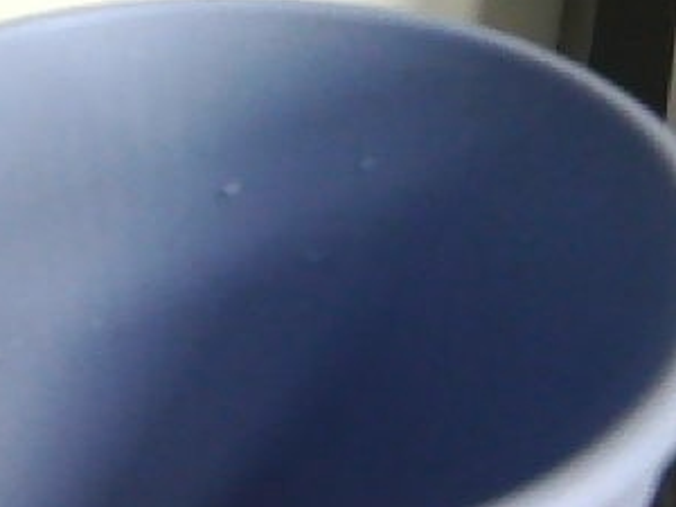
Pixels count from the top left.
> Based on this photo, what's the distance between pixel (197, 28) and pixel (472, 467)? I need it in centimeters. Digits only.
5.8
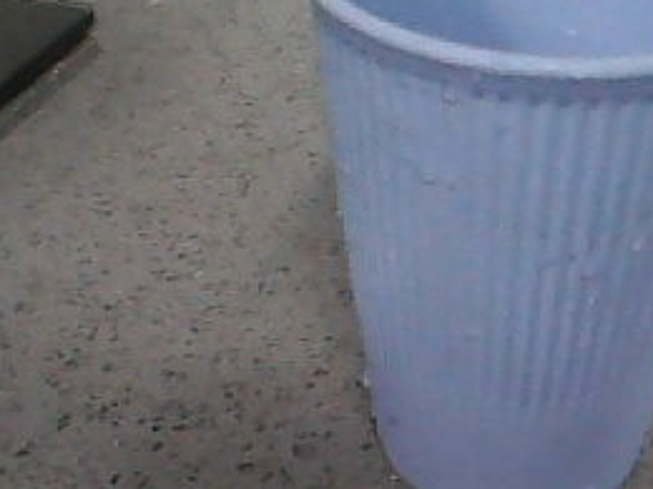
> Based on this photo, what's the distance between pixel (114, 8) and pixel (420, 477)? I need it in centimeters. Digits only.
25.4
